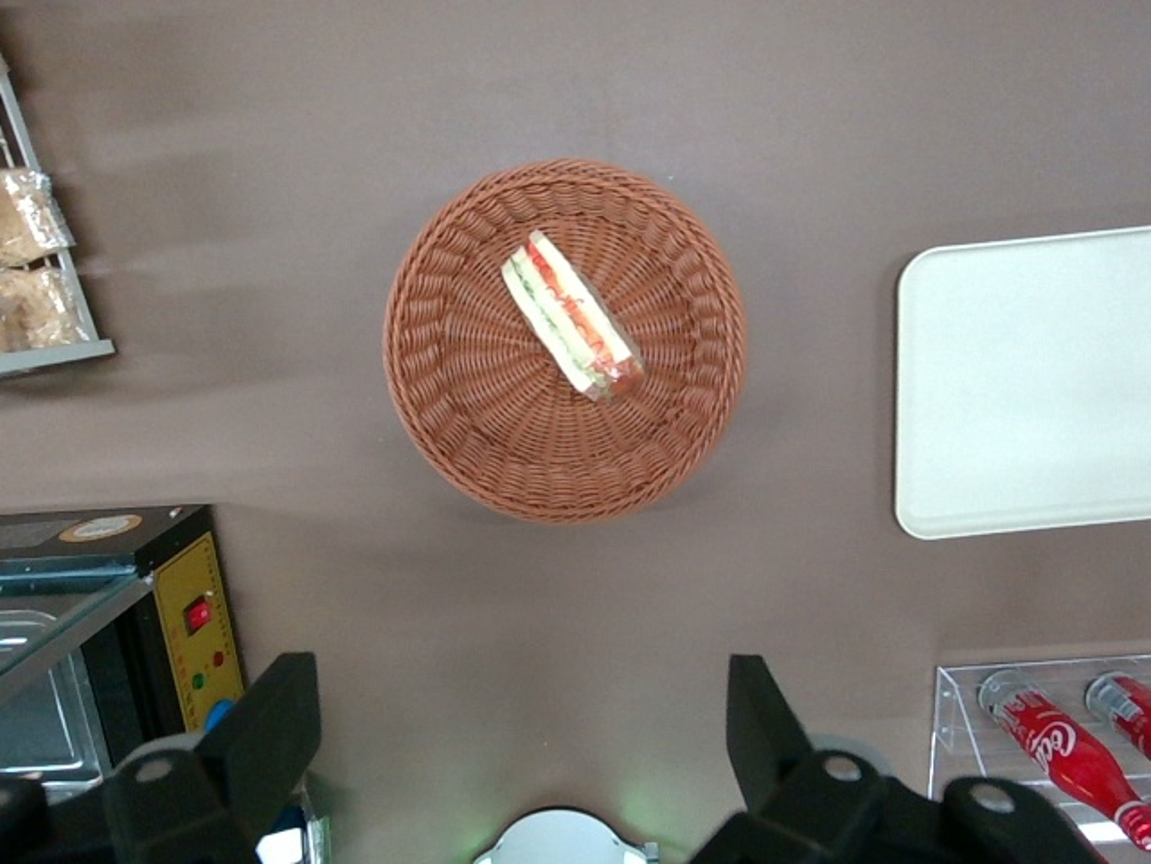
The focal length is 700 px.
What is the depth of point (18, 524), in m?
0.627
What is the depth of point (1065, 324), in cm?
60.7
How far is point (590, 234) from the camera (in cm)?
58.1
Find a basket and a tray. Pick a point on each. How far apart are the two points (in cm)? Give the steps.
Basket: pixel (486, 400), depth ≈ 62.0 cm
Tray: pixel (1026, 342), depth ≈ 61.1 cm
Difference across the image ≈ 47.9 cm
Depth difference = 62.0 − 61.1 = 0.9 cm
Straight-line distance = √(difference across the image² + depth difference²) = √(47.9² + 0.9²) = 47.9 cm
